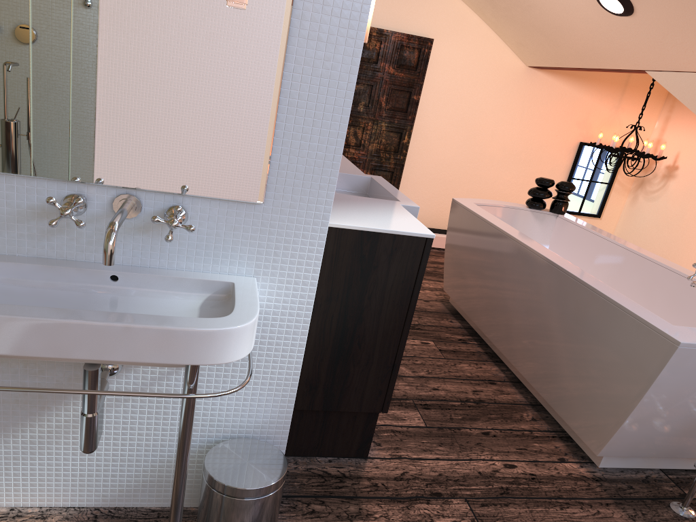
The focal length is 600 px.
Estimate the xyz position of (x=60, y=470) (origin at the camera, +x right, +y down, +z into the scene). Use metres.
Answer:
(-0.79, 0.51, 1.66)

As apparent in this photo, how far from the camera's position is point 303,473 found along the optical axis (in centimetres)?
203

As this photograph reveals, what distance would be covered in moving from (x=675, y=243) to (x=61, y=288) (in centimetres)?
486

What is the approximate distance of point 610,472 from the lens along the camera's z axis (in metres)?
2.34

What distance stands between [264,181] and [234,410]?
0.66 meters

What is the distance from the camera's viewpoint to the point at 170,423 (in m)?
1.65

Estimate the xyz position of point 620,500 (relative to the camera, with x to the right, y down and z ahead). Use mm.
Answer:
(985, 780, 2180)

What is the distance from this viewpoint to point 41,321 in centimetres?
110

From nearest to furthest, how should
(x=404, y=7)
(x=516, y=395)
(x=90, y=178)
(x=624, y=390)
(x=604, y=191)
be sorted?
1. (x=90, y=178)
2. (x=624, y=390)
3. (x=516, y=395)
4. (x=404, y=7)
5. (x=604, y=191)

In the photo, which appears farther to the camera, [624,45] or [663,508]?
[624,45]

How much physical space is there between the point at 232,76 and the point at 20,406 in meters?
1.00

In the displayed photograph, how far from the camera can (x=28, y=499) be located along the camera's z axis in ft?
5.52

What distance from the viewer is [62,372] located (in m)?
1.52

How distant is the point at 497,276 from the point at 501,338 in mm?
318

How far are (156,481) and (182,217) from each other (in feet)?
2.76

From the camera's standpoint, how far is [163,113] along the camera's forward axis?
130 centimetres

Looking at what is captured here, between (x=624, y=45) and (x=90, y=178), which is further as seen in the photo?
(x=624, y=45)

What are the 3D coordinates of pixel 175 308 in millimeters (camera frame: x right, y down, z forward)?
(-397, 53, 1387)

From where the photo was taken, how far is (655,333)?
6.46 feet

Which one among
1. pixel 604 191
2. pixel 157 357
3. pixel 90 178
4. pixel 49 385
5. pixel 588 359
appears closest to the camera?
pixel 157 357

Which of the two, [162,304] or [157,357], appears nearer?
[157,357]

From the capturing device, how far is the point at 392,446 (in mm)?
2262

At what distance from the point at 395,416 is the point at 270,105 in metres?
1.51
